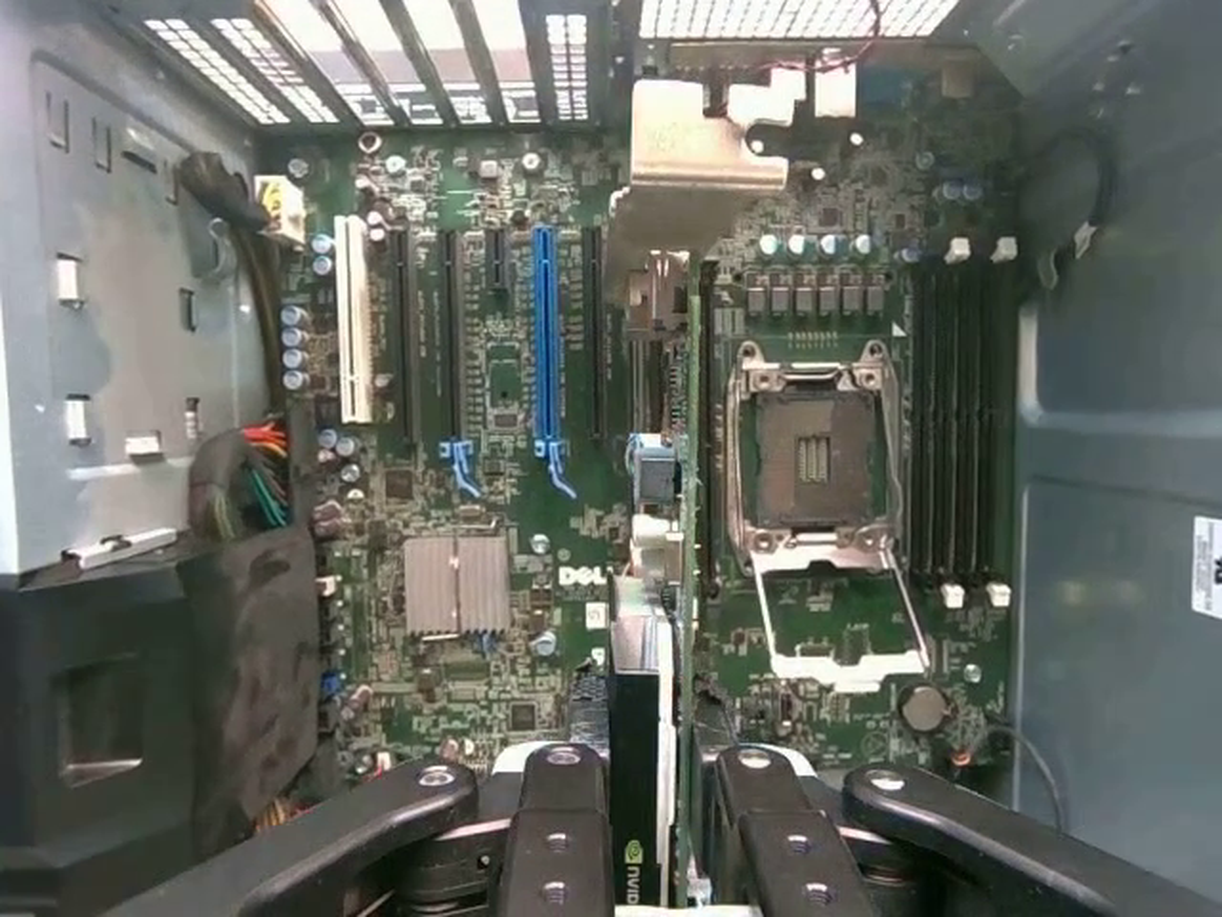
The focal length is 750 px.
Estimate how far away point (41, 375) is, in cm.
19.6
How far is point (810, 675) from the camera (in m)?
0.28
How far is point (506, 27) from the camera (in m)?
0.24
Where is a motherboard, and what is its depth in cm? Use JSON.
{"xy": [503, 419], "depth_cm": 32.9}
